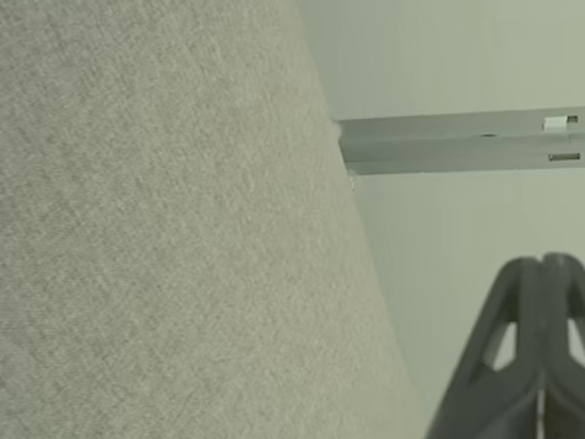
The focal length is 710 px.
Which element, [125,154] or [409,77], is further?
[409,77]

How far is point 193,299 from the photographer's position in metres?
0.273

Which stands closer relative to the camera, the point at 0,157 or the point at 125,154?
the point at 0,157

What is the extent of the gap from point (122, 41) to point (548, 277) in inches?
7.37

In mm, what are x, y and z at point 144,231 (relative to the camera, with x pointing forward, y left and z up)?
(249, 45, -4)

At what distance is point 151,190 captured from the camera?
255 millimetres

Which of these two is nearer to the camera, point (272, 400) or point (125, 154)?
point (125, 154)

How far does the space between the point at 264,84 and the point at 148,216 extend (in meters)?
0.108

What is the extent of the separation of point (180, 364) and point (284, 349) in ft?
0.275

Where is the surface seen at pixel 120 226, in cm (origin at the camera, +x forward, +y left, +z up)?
(24.0, 4.9, -0.2)

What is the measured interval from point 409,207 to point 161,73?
1.895 feet

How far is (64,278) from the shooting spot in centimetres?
21.9

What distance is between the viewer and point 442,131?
742 millimetres

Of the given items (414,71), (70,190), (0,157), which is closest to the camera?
(0,157)

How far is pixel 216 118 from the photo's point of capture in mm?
296

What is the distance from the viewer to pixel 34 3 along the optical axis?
8.43 inches

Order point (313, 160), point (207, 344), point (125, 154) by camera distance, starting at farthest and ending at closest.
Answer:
point (313, 160)
point (207, 344)
point (125, 154)

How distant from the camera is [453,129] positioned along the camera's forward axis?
0.735 meters

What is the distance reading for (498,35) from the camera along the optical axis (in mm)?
667

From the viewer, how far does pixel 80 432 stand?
0.725 feet

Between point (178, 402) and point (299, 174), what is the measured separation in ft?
0.471

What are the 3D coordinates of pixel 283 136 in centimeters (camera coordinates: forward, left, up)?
(35.2, 0.3, 3.9)
